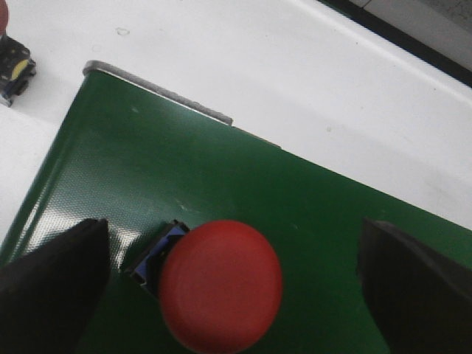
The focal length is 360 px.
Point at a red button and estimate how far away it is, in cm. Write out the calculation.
Location: (220, 282)
Edge pixels: (158, 287), (281, 287)
Size in pixels = 281 - 158 = 123 px
Real size ≈ 3.9 cm
Depth = focal length * real size / size in pixels = 360 * 3.9 / 123 = 11.4 cm
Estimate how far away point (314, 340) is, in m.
0.189
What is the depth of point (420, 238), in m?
0.225
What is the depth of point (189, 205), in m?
0.182
